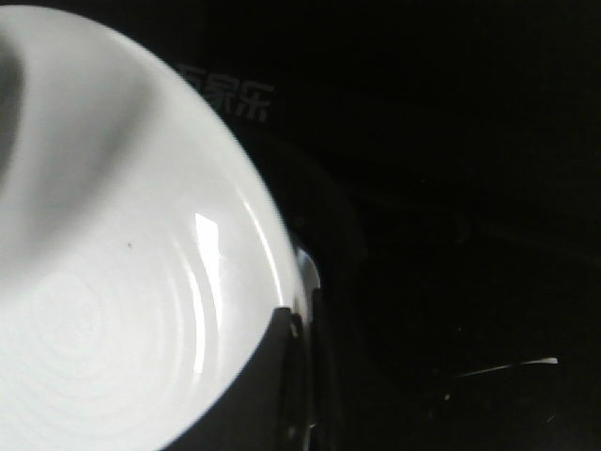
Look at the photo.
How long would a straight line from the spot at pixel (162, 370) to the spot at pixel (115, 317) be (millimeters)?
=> About 23 millimeters
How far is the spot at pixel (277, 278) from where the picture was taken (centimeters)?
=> About 12.4 centimeters
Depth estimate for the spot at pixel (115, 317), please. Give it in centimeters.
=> About 14.7 centimeters
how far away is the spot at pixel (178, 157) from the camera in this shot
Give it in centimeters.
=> About 14.0 centimeters
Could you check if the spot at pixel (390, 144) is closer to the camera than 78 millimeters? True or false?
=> False
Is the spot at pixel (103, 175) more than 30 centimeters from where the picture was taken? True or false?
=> False
